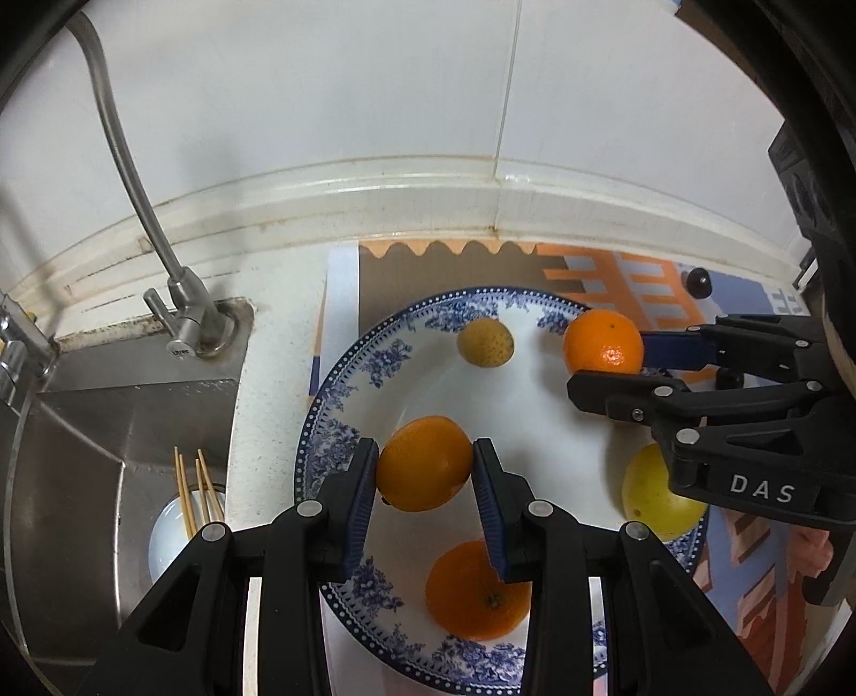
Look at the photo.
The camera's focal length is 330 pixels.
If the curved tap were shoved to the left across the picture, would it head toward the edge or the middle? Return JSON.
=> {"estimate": "the edge"}
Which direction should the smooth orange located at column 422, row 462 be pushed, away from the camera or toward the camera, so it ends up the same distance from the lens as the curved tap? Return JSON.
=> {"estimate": "away from the camera"}
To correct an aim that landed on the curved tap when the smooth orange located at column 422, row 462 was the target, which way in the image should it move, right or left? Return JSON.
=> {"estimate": "right"}
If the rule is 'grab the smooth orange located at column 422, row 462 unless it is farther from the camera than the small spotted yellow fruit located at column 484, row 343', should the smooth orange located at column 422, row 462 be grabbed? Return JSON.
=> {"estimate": "yes"}
